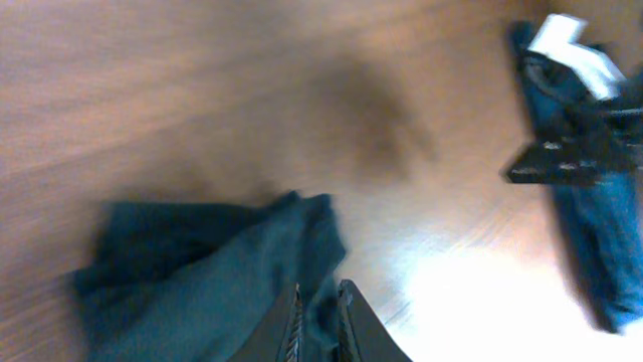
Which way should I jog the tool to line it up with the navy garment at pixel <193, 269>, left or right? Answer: Left, I think.
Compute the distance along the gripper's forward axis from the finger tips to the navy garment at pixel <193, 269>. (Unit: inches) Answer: 4.4 in or so.
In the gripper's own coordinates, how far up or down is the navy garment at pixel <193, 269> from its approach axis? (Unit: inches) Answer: It's 3.5 in down.
